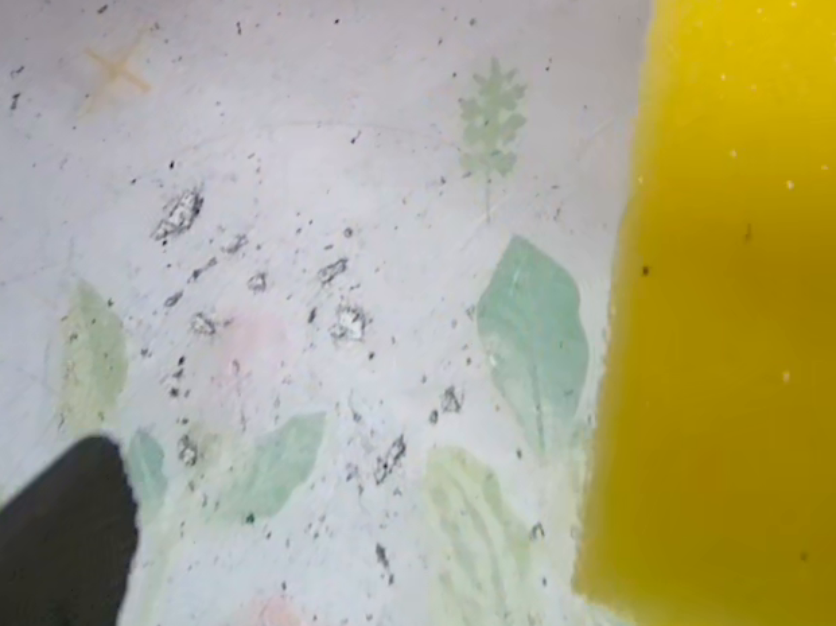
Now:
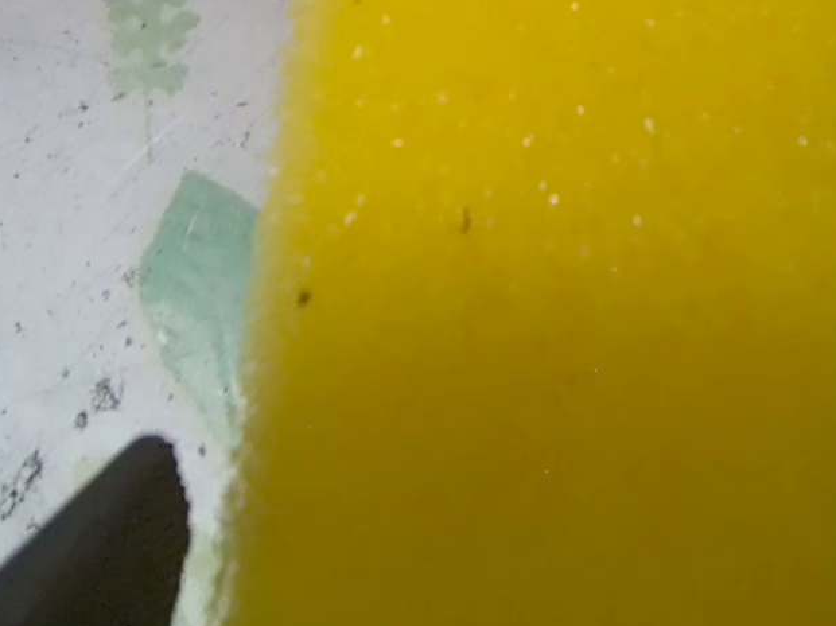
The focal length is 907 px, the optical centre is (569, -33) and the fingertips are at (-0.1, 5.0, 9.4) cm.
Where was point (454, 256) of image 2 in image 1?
[740, 253]
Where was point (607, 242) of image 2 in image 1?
out of view
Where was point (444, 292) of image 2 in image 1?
[734, 277]
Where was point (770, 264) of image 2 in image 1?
out of view
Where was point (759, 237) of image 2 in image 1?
out of view
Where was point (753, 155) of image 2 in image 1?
out of view
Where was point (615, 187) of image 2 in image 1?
out of view
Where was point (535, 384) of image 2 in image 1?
[794, 341]
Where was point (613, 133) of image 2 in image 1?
out of view
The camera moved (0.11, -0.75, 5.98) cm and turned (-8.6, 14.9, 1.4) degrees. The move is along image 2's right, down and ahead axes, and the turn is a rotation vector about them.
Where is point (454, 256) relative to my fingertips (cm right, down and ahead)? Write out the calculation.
Same point in image 1: (740, 253)
Lens distortion: small
Corrected for the turn = (740, 253) rotated by (8.6, -14.9, -1.4) degrees = (505, 104)
Shift in y = 104 - 256 = -152 px
Pixels from centre = 104 - (-33) = 137 px
Depth = (focal length · move down - pixels from centre · move ahead) / shift = (907 · (-0.75) - 137 · 5.98) / (-152) = (-680.25 - 819.26) / (-152) = -1499.51 / (-152) = 9.9 cm
Right of the camera ≈ -1.2 cm
Down from the camera ≈ 2.9 cm
Offset = (right, down, depth) - fingertips = (-1.2, 2.9, 9.9) - (-0.1, 5.0, 9.4) = (-1.1, -2.1, 0.5) cm
Between the fingers? maybe
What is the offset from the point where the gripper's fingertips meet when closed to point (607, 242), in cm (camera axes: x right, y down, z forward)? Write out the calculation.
Same point in image 1: out of view, so can't triangulate
Depth by eye ≈ 9.4 cm
Right of the camera ≈ 0.4 cm
Down from the camera ≈ 2.7 cm
Offset = (right, down, depth) - fingertips = (0.4, 2.7, 9.4) - (-0.1, 5.0, 9.4) = (0.5, -2.3, 0.0) cm
Between the fingers? no
